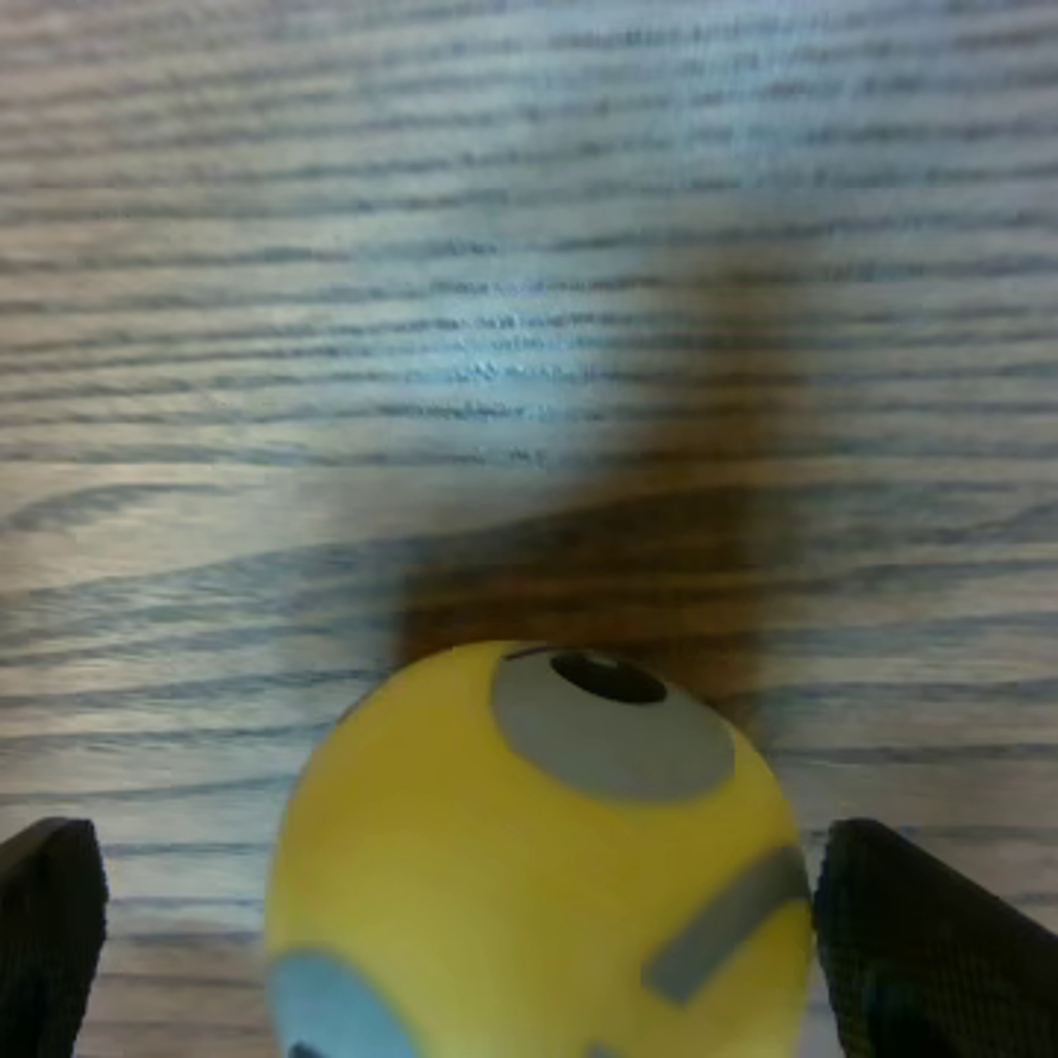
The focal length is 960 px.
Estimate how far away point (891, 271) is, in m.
0.110
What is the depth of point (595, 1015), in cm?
7.5
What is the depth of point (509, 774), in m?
0.086
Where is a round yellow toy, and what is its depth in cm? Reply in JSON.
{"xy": [542, 906], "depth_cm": 7.8}
